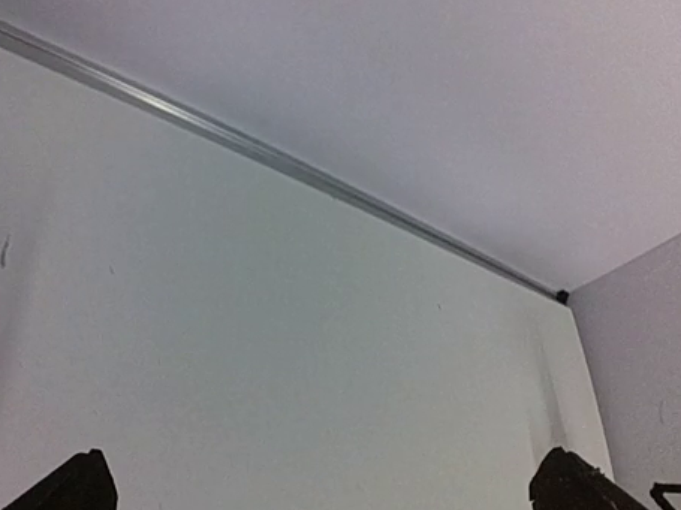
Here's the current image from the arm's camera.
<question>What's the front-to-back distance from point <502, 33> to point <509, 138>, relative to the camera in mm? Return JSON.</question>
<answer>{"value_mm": 126}</answer>
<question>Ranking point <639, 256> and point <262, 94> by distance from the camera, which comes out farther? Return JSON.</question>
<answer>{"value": "point <639, 256>"}</answer>
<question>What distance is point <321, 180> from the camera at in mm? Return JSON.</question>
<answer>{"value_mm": 601}</answer>
